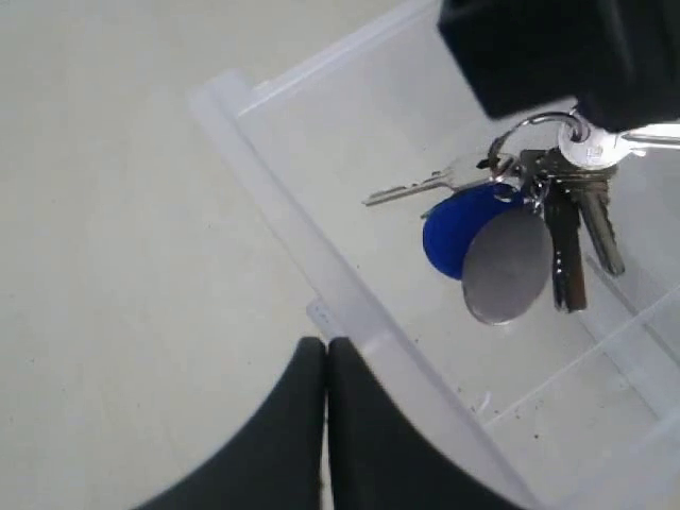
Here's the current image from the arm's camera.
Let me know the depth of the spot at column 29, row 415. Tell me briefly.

29.3 centimetres, roughly.

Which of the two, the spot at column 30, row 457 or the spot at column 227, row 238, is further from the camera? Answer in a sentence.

The spot at column 227, row 238 is deeper.

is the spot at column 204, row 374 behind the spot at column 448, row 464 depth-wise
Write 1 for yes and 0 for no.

1

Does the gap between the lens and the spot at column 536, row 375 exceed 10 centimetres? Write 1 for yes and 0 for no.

1

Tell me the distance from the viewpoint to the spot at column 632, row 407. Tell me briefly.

Roughly 29.5 centimetres from the viewpoint.

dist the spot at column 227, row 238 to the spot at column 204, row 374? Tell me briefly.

10.1 centimetres or so.

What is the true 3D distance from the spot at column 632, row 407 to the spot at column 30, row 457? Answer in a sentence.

It comes to 32.8 centimetres.

